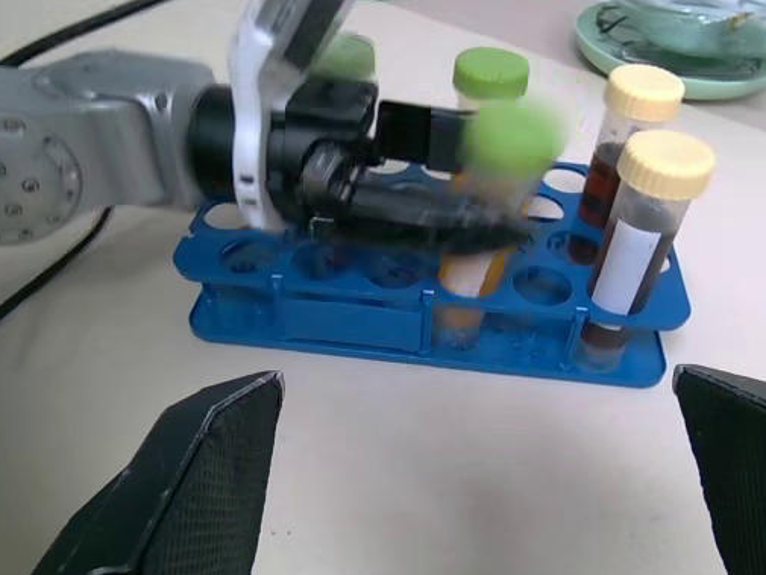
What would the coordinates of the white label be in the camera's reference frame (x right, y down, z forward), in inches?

3.2, -1.5, 9.4

